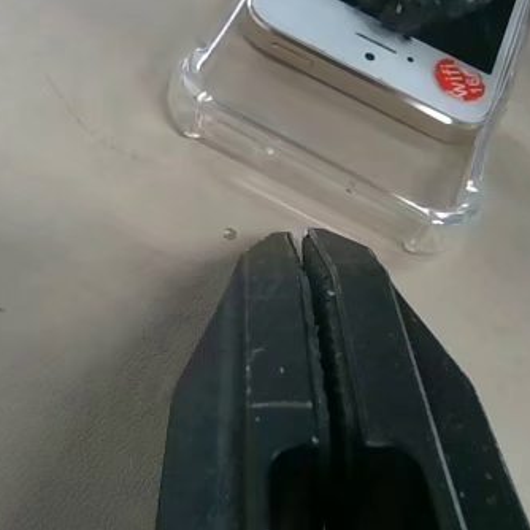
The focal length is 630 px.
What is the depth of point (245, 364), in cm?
6.5
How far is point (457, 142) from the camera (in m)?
0.124
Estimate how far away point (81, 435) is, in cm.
8.6
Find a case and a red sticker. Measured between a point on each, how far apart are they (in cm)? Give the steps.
Case: pixel (349, 168), depth: about 11.7 cm
Red sticker: pixel (456, 81), depth: about 12.3 cm
Offset in the image plane: about 2.8 cm
Depth offset = 12.3 - 11.7 = 0.6 cm
Straight-line distance = sqrt(offset in the image plane^2 + depth offset^2) = sqrt(2.8^2 + 0.6^2) = 2.9 cm
